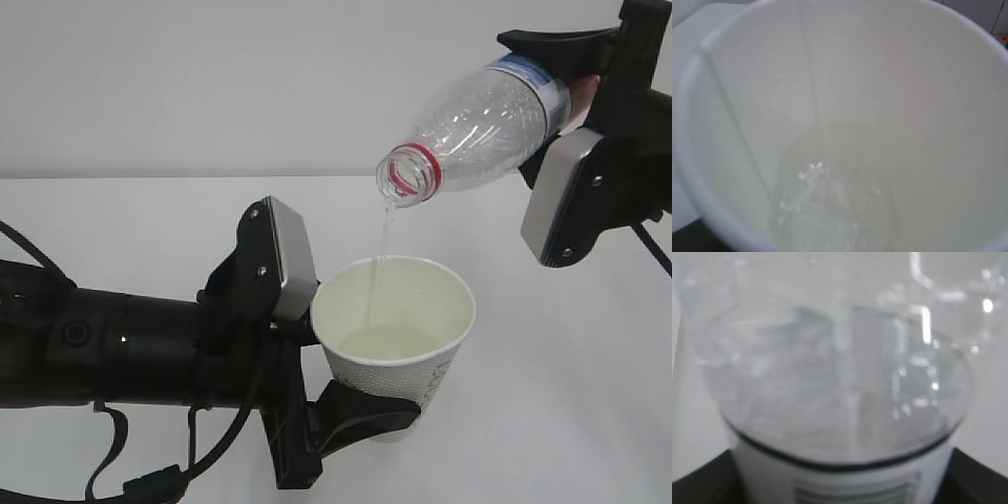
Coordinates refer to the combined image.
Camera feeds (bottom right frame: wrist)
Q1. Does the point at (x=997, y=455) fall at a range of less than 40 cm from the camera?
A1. Yes.

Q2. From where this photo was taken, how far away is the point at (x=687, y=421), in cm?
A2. Roughly 38.8 cm.

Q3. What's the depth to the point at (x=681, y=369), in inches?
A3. Roughly 16.5 in.

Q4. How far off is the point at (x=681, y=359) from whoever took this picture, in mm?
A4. Roughly 425 mm.

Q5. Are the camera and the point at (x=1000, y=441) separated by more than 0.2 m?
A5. Yes.

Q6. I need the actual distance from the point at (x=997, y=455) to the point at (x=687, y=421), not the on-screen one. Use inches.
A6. Roughly 15.9 in.

